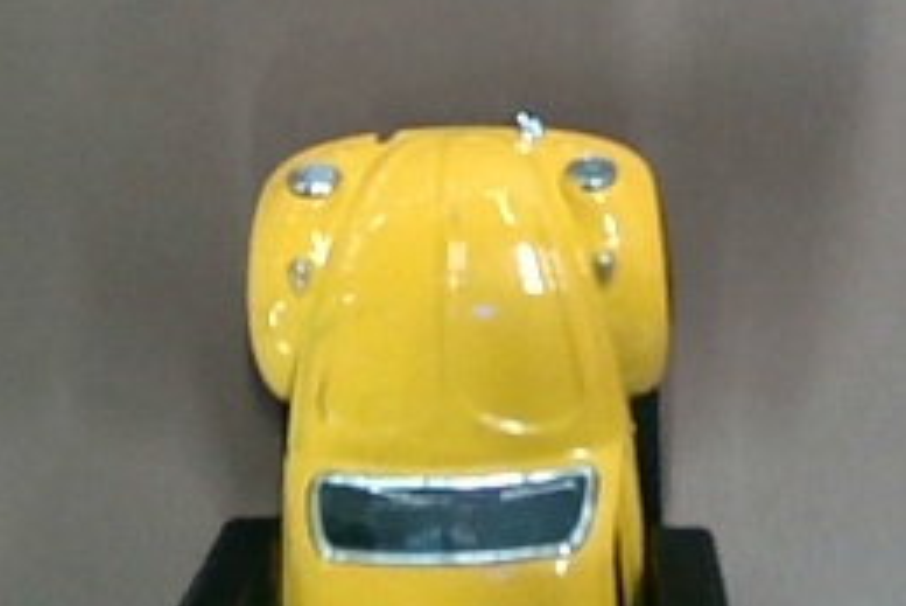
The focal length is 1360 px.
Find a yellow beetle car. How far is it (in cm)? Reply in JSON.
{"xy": [459, 278], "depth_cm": 14.2}
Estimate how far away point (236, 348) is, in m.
0.169
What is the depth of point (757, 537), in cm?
17.2
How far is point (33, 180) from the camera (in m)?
0.167
